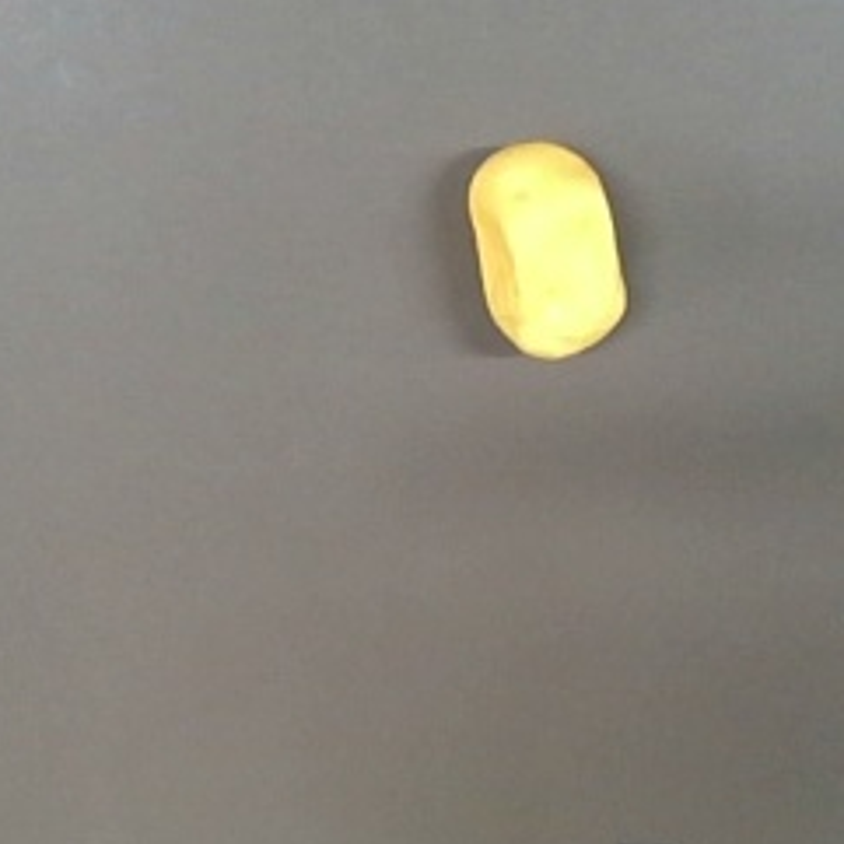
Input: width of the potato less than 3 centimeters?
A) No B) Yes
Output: A
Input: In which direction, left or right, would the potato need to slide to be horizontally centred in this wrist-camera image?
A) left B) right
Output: A
